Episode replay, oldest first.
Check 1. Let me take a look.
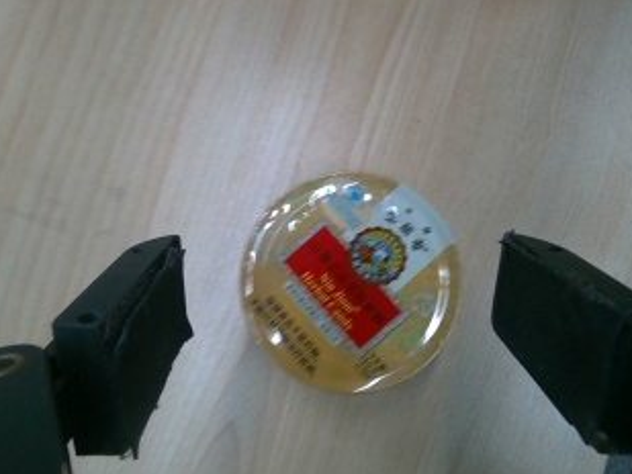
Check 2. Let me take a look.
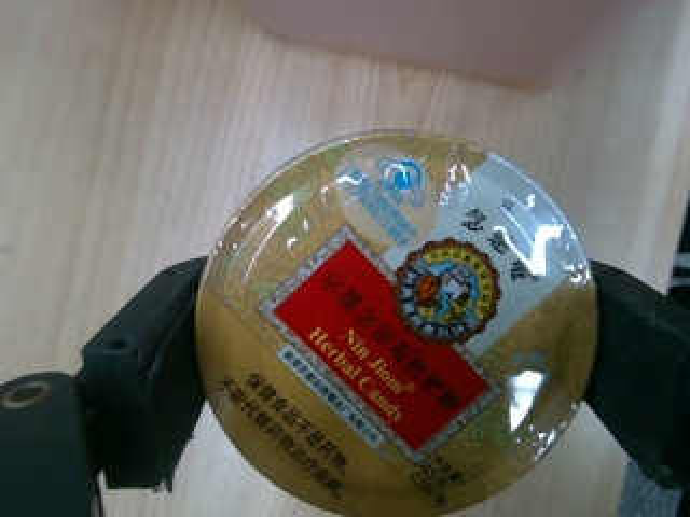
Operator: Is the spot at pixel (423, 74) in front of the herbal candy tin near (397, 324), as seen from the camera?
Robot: No
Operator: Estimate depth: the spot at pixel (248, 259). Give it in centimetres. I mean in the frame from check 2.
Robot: Maybe 6.9 cm.
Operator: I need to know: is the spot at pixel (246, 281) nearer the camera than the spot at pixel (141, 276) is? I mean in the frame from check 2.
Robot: Yes
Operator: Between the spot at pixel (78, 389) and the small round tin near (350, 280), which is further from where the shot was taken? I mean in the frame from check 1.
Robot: The small round tin near (350, 280).
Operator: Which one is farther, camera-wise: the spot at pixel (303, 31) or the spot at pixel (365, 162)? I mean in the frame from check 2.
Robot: Looks like the spot at pixel (303, 31).
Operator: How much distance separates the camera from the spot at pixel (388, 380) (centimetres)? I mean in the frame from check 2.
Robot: Roughly 7.0 cm.
